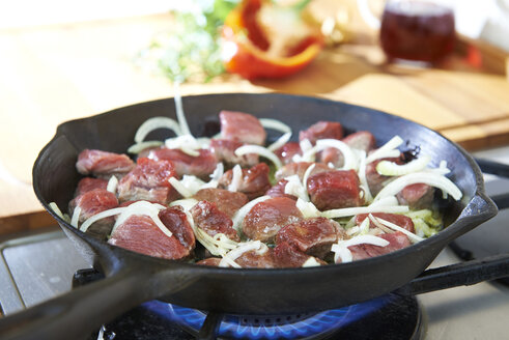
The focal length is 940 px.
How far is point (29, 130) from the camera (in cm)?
82.8
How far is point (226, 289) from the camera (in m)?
0.512
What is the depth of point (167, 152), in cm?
68.4
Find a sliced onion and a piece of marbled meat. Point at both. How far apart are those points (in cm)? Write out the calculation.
Sliced onion: pixel (421, 179), depth: about 64.9 cm
Piece of marbled meat: pixel (147, 238), depth: about 56.8 cm
Difference in the image plane: about 18.3 cm
Depth difference = 64.9 - 56.8 = 8.1 cm
Total distance = sqrt(difference in the image plane^2 + depth difference^2) = sqrt(18.3^2 + 8.1^2) = 20.0 cm
